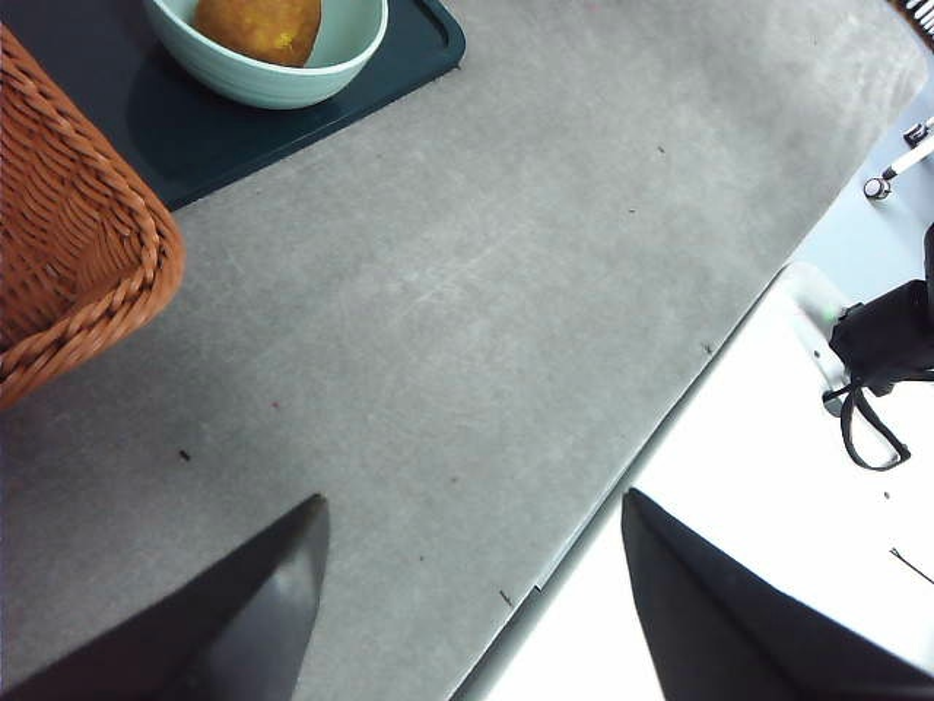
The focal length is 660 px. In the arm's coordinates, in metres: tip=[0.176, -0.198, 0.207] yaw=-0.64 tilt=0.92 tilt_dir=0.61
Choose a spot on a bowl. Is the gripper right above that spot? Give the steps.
Bowl: pixel (279, 81)
Where the gripper would land: (314, 623)
Error right in the picture ≈ -0.052 m
Error up in the picture ≈ 0.232 m
Picture right, in the arm's axes = (cos(yaw), sin(yaw)) = (cos(-0.64), sin(-0.64)) = (0.802, -0.597)
Picture up, in the arm's axes = (-sin(yaw), cos(yaw)) = (0.597, 0.802)
Move = error right × picture right + error up × picture up = -0.052 × (0.802, -0.597) + 0.232 × (0.597, 0.802) = (0.097, 0.217) m
Target = tip + move = (0.176, -0.198) + (0.097, 0.217) = (0.273, 0.019) m
Length of the move = √(0.097² + 0.217²) = 0.238 m
Lined up (within 0.02 m)? 0.238 ≥ 0.02, so no
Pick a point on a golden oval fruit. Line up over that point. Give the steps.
Golden oval fruit: pixel (260, 24)
Where the gripper would land: (314, 623)
Error right in the picture ≈ -0.065 m
Error up in the picture ≈ 0.263 m
Picture right, in the arm's axes = (cos(yaw), sin(yaw)) = (cos(-0.64), sin(-0.64)) = (0.802, -0.597)
Picture up, in the arm's axes = (-sin(yaw), cos(yaw)) = (0.597, 0.802)
Move = error right × picture right + error up × picture up = -0.065 × (0.802, -0.597) + 0.263 × (0.597, 0.802) = (0.105, 0.250) m
Target = tip + move = (0.176, -0.198) + (0.105, 0.250) = (0.281, 0.052) m
Length of the move = √(0.105² + 0.250²) = 0.271 m
Lined up to begin with (within 0.02 m)? 0.271 ≥ 0.02, so no
